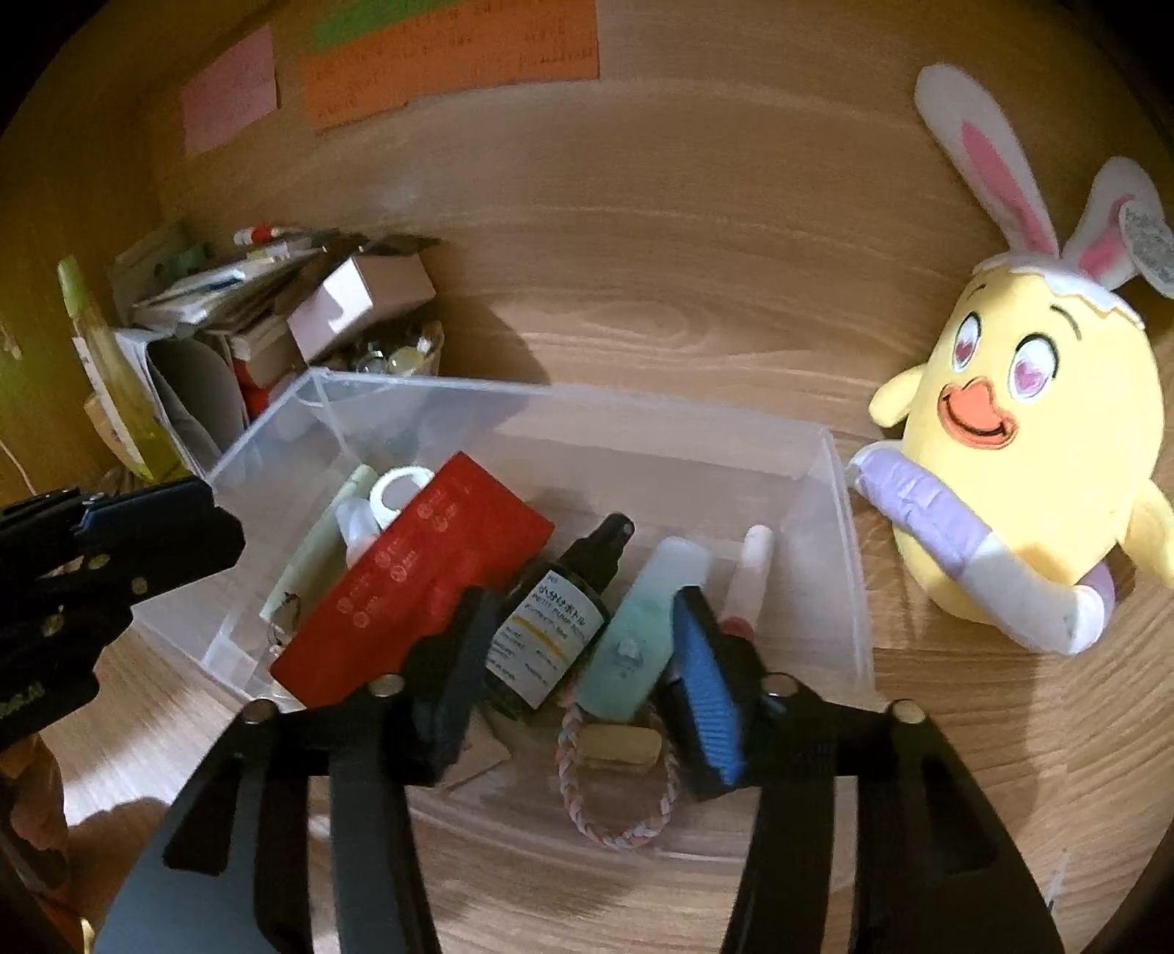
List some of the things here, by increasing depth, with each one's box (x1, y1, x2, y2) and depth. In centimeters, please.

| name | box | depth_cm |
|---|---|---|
| light green bottle | [575, 537, 712, 724] | 14.6 |
| black spray bottle | [486, 513, 635, 719] | 14.9 |
| red box | [271, 453, 554, 707] | 18.3 |
| clear plastic bin | [136, 369, 876, 878] | 19.4 |
| small white box | [288, 255, 435, 362] | 21.7 |
| white tape roll | [369, 466, 434, 531] | 22.0 |

